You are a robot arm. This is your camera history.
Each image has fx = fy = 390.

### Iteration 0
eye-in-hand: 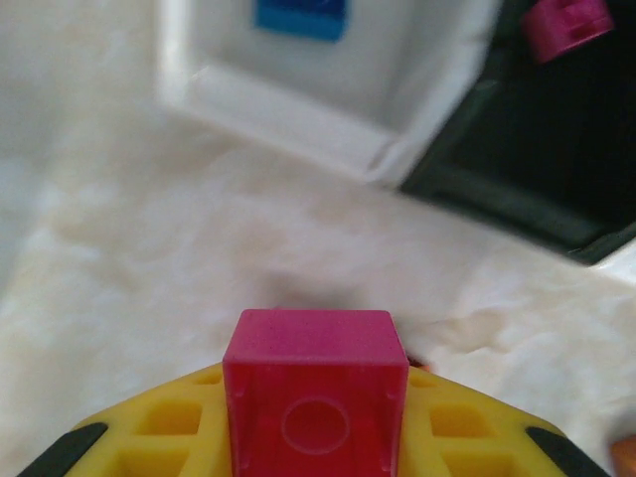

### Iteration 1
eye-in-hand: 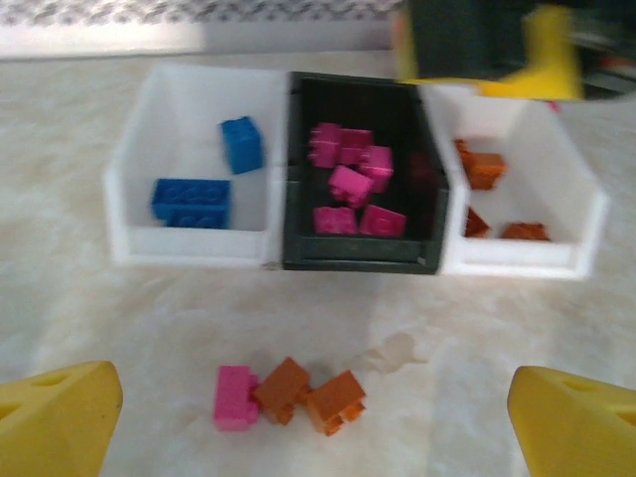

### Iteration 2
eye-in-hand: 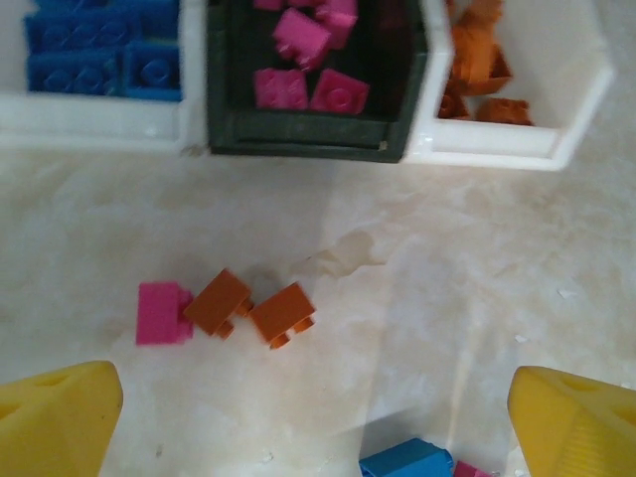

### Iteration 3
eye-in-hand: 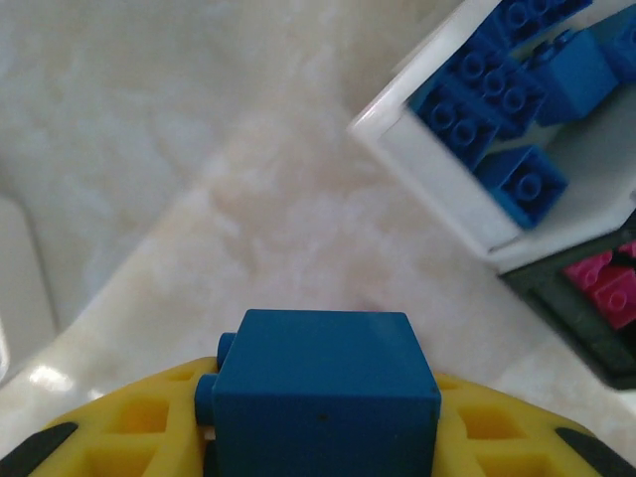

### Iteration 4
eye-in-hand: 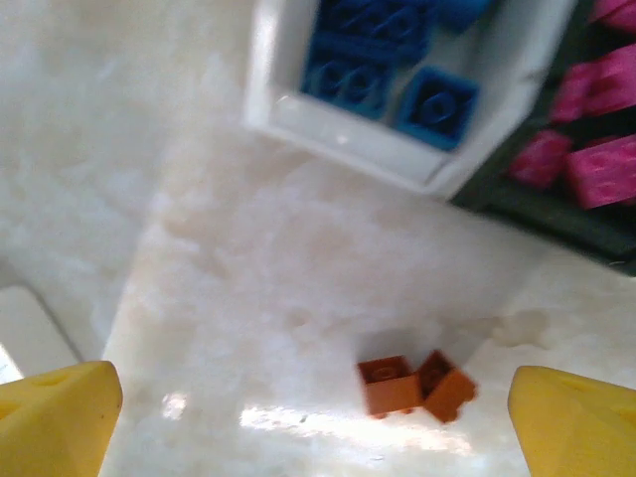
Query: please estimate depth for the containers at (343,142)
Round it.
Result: 20 cm
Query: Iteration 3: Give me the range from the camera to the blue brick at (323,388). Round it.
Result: 7 cm
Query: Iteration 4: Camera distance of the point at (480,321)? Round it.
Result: 26 cm
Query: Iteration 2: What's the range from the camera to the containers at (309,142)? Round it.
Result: 23 cm
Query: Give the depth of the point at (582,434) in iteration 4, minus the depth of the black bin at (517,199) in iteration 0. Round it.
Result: -12 cm
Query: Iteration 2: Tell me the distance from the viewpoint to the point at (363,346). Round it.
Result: 24 cm
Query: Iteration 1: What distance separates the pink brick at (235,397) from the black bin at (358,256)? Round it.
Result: 13 cm
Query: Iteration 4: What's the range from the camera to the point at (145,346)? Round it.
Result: 25 cm
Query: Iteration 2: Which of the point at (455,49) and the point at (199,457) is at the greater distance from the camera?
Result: the point at (455,49)
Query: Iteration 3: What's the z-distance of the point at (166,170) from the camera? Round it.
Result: 21 cm
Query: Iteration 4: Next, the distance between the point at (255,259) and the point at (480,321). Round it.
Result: 15 cm
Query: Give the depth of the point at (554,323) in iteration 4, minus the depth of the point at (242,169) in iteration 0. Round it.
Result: 4 cm
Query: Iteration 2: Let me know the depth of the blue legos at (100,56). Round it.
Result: 23 cm
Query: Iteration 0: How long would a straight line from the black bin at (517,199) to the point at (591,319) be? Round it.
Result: 12 cm
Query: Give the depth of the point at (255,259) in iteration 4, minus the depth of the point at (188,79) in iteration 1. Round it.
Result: -10 cm
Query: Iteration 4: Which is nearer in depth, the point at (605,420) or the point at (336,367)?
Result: the point at (605,420)
